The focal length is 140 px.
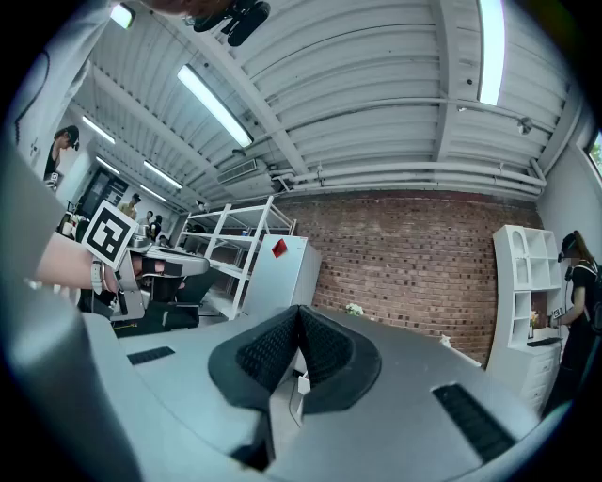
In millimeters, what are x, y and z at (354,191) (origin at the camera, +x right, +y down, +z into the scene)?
(754, -678, 1930)

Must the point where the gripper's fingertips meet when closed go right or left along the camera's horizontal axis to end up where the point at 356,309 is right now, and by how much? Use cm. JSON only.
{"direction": "right", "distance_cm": 54.1}

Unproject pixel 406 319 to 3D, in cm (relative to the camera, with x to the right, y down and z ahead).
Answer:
(103.5, 79.9, 110.5)

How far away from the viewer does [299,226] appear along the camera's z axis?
2119 millimetres

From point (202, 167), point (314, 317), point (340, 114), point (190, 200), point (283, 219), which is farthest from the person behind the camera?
point (190, 200)

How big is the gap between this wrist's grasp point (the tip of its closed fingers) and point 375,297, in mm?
1557

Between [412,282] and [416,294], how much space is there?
0.398 feet

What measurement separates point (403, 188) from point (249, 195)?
2701 millimetres

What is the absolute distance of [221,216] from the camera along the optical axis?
80.93 inches

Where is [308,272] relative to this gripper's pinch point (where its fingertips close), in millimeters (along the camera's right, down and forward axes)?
(79, 284, 1281)

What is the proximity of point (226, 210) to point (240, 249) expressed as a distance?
0.73 meters

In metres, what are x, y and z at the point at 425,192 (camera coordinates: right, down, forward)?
(1.589, -0.592, 1.441)

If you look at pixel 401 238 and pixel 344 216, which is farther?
pixel 344 216

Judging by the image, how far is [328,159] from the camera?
192.7 cm

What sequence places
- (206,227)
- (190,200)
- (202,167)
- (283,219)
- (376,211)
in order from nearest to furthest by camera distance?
(376,211) → (283,219) → (202,167) → (206,227) → (190,200)

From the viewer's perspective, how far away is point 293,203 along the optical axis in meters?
2.37

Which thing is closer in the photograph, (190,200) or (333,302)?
(333,302)

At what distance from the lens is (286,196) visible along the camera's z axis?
2525mm

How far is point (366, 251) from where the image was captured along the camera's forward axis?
1555mm

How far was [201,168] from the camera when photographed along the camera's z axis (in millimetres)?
2513

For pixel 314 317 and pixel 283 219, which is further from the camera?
pixel 283 219

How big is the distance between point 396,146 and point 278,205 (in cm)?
202.0

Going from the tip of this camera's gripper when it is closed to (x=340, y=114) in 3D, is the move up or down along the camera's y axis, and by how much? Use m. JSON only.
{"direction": "up", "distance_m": 1.451}

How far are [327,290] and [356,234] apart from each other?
0.75 m

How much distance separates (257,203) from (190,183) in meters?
2.41

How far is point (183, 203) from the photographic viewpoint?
455.0 cm

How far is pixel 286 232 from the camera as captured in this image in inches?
83.56
